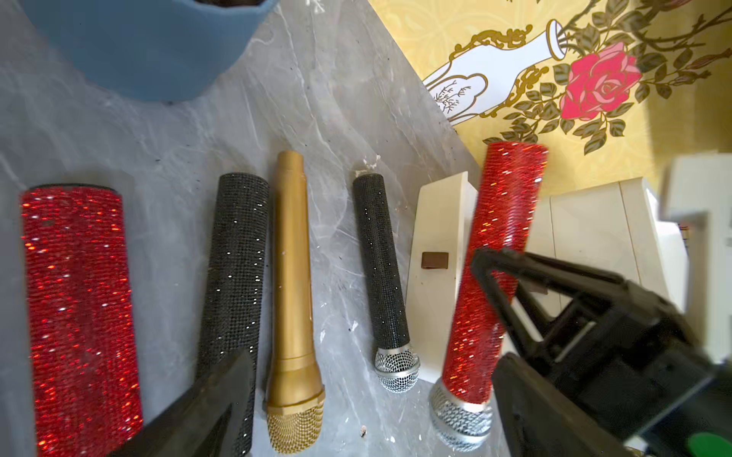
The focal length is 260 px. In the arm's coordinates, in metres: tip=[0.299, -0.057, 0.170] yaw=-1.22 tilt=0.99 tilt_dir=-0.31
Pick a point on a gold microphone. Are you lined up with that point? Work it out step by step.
Gold microphone: pixel (292, 277)
Going straight down, the gripper lands at: (245, 329)
Offset right in the image ≈ 0.037 m
Offset up in the image ≈ 0.038 m
Image right, in the arm's axes = (cos(yaw), sin(yaw)) = (cos(-1.22), sin(-1.22)) = (0.344, -0.939)
Image up, in the arm's axes = (-sin(yaw), cos(yaw)) = (0.939, 0.344)
Move = offset right × image right + offset up × image up = 0.037 × (0.344, -0.939) + 0.038 × (0.939, 0.344) = (0.048, -0.022) m
Goal = tip + move = (0.299, -0.057) + (0.048, -0.022) = (0.347, -0.079) m
Distance to move = √(0.048² + (-0.022)²) = 0.053 m
Lined up (within 0.02 m)? 0.053 ≥ 0.02, so no
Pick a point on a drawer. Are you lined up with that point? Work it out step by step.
Drawer: pixel (439, 213)
Going straight down, the gripper lands at: (245, 329)
Offset right in the image ≈ 0.251 m
Offset up in the image ≈ 0.129 m
Image right, in the arm's axes = (cos(yaw), sin(yaw)) = (cos(-1.22), sin(-1.22)) = (0.344, -0.939)
Image up, in the arm's axes = (-sin(yaw), cos(yaw)) = (0.939, 0.344)
Move = offset right × image right + offset up × image up = 0.251 × (0.344, -0.939) + 0.129 × (0.939, 0.344) = (0.207, -0.191) m
Goal = tip + move = (0.299, -0.057) + (0.207, -0.191) = (0.506, -0.248) m
Distance to move = √(0.207² + (-0.191)²) = 0.282 m
Lined up (within 0.02 m)? 0.282 ≥ 0.02, so no
